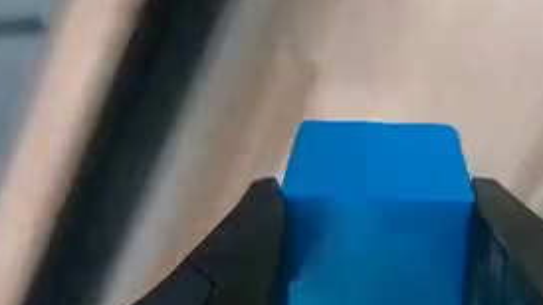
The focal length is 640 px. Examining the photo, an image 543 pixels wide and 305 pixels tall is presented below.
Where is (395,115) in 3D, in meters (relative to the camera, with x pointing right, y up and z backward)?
(0.035, 0.010, -0.177)

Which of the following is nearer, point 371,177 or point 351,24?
point 371,177

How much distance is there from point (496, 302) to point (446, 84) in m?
0.10

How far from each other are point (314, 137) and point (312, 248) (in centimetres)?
2.2

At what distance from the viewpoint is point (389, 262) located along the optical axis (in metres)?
0.09

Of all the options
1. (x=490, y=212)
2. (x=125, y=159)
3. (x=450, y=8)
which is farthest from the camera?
(x=125, y=159)

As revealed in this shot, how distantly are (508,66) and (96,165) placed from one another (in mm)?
119

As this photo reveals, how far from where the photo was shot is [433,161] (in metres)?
0.10

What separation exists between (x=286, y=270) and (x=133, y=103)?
9.9cm

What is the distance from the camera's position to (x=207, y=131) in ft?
0.62

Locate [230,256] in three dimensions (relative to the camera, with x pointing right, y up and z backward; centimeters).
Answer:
(-0.5, -1.2, -7.9)

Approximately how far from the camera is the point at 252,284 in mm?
75

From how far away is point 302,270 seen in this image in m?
0.10

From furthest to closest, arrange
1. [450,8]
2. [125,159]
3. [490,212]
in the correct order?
[125,159] → [450,8] → [490,212]

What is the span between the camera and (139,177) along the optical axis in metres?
0.19

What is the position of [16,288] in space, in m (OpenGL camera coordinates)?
(-0.079, -0.042, -0.208)

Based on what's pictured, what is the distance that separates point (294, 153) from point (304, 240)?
0.02m

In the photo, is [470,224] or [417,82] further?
[417,82]

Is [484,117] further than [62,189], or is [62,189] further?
[62,189]

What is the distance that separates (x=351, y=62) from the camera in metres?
0.17

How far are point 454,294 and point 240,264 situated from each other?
0.119 feet

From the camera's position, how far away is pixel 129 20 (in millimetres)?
173

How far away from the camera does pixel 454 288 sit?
0.09 meters
